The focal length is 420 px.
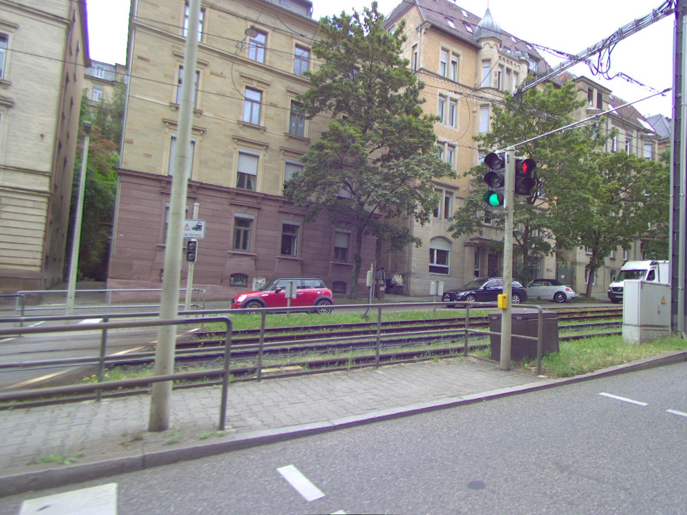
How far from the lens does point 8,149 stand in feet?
59.8

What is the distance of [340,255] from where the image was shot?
26.3 m

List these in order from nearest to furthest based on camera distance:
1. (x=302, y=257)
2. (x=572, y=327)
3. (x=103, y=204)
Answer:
(x=572, y=327) → (x=302, y=257) → (x=103, y=204)

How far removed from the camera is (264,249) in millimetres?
23410

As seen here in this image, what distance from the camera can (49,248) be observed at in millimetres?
22736

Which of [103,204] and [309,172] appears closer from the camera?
[309,172]

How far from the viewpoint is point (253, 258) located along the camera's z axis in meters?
23.1

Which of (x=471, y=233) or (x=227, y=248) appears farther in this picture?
(x=471, y=233)

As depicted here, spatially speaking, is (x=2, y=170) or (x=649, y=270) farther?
(x=649, y=270)

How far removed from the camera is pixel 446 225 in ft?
87.3

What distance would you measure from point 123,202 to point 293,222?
8.59 meters

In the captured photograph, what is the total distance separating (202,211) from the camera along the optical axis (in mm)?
21909

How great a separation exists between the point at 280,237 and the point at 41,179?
43.2 ft

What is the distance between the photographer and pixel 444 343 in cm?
924

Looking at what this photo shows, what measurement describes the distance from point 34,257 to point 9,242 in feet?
3.35

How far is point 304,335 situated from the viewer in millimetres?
9850

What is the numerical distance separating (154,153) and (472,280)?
22.0 meters

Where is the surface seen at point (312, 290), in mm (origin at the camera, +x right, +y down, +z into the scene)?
(-1085, 1131, 14991)

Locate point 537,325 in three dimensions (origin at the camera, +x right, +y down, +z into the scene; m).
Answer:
(2.70, 0.91, 5.80)

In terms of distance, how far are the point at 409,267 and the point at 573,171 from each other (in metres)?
11.2

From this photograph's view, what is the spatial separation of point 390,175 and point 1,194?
57.3 feet

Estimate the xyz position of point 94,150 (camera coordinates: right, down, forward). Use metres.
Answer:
(-20.55, -8.50, 35.56)

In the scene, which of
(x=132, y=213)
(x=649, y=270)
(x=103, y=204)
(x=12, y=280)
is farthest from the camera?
(x=103, y=204)
